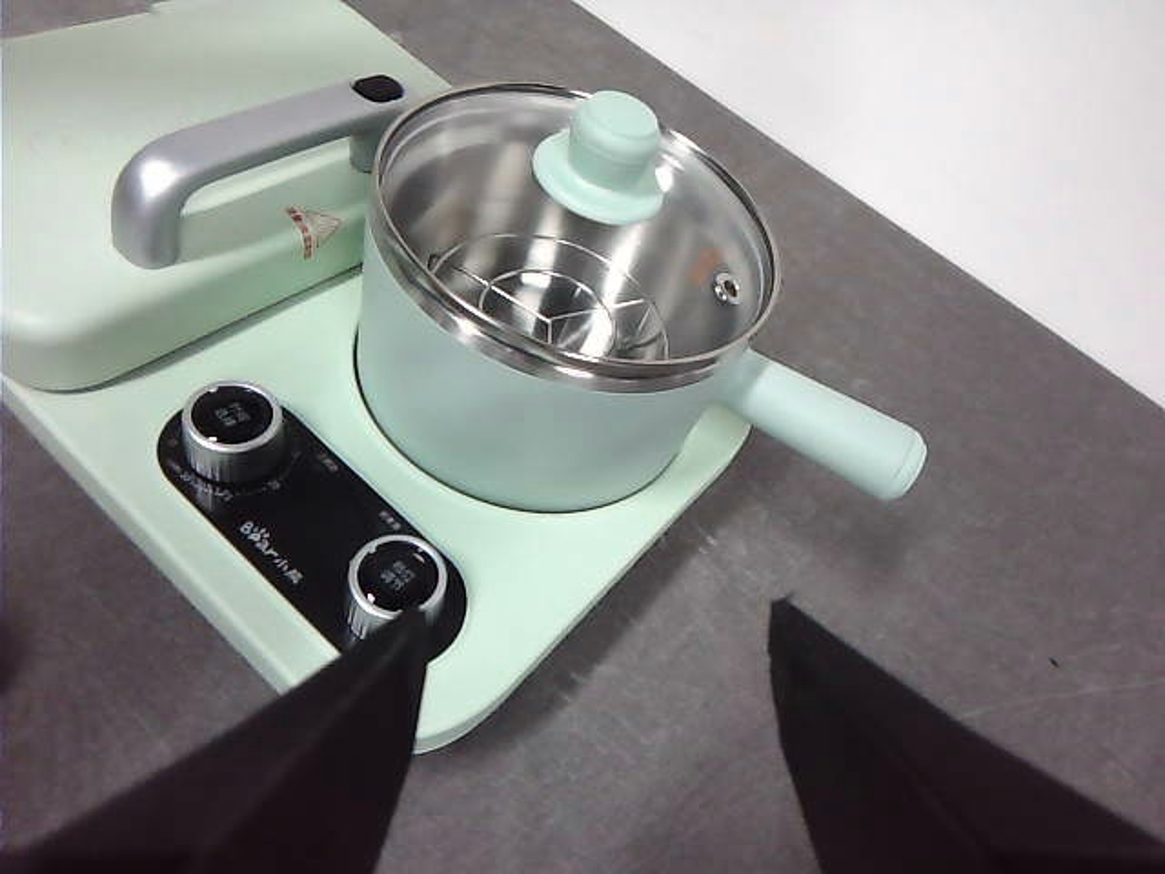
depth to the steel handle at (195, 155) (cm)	29
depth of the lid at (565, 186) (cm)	29
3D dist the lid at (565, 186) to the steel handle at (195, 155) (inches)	5
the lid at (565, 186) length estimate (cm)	15
